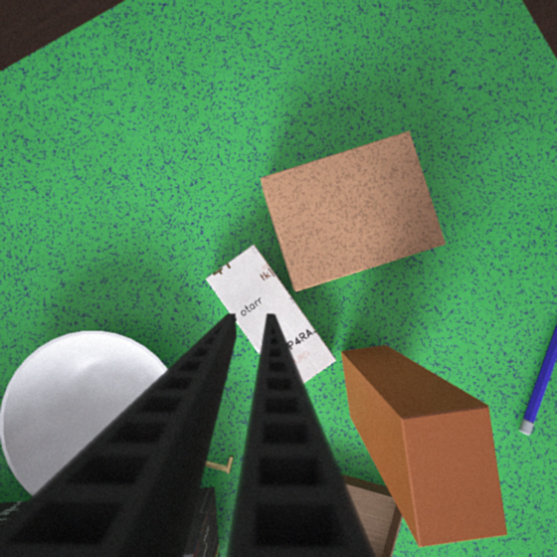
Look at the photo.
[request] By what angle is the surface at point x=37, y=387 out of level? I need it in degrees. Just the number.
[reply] 50
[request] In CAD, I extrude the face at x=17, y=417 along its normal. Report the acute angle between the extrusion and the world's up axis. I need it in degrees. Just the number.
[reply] 59
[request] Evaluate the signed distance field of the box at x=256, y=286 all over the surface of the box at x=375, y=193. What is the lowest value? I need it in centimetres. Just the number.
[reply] 0.6
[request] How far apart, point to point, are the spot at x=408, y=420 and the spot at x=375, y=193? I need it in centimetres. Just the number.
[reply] 17.8
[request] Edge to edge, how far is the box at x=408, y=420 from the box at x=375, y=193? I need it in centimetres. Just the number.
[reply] 6.9
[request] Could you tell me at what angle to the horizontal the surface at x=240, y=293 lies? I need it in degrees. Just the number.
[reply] 0
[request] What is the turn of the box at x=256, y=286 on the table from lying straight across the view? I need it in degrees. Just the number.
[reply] 55
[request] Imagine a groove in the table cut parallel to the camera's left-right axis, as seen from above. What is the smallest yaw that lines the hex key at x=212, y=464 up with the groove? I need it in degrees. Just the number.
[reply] 14
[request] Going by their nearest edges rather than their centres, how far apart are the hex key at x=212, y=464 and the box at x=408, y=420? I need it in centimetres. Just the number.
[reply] 11.6
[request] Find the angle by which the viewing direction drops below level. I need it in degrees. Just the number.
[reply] 89
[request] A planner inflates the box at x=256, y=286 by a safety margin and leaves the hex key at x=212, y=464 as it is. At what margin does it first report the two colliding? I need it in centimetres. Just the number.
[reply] 8.3
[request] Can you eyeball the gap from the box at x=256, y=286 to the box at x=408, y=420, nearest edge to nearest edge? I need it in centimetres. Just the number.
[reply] 0.9
